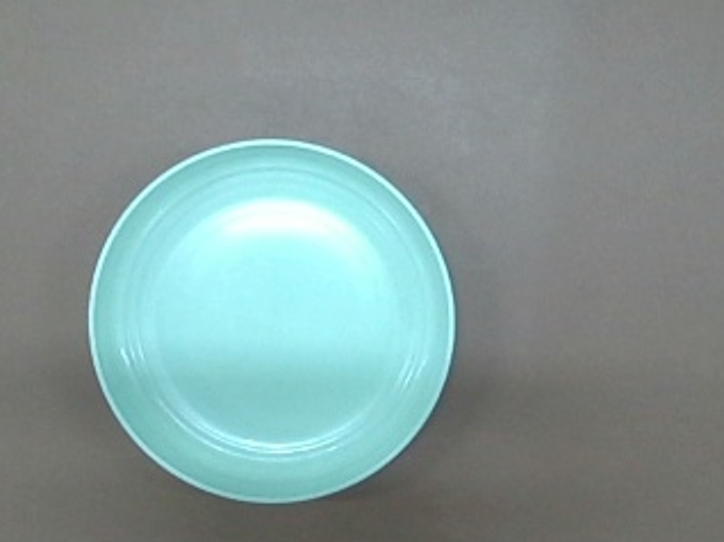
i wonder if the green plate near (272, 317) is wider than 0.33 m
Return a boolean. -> False
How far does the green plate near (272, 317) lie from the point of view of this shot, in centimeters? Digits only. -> 49.8
